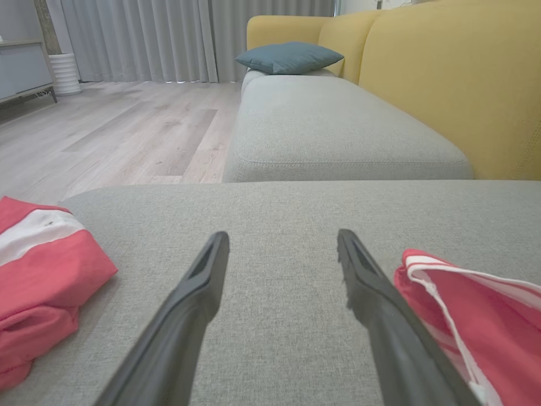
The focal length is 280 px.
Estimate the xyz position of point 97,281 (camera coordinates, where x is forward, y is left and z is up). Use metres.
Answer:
(0.217, 0.137, -0.062)

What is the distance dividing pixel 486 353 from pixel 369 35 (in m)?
1.541

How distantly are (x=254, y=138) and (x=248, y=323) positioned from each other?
501mm

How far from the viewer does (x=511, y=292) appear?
0.146m

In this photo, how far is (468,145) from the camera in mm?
655

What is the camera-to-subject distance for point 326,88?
110.4cm

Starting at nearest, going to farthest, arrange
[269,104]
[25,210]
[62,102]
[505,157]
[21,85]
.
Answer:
[25,210] < [505,157] < [269,104] < [21,85] < [62,102]

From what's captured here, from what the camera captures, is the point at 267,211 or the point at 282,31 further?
the point at 282,31

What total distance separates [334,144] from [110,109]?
7.455 feet

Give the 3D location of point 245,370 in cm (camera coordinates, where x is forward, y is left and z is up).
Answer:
(17.1, 1.6, -10.8)

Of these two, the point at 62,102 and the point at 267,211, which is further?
the point at 62,102

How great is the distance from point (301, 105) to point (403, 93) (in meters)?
0.423

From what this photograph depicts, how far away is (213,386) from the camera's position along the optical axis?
16.4 centimetres

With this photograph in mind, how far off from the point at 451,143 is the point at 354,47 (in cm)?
109.9

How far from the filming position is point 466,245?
26.1 cm

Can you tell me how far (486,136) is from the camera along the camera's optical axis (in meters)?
0.605

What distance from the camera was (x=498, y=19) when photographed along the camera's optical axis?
585mm

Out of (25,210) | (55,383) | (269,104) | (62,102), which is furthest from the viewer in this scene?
(62,102)

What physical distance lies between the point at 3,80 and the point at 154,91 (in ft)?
4.081

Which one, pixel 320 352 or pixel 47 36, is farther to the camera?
pixel 47 36

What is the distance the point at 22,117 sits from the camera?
208.3 centimetres

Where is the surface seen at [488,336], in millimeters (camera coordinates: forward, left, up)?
(137, -118, -73)

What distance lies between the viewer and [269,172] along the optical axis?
1.865 feet
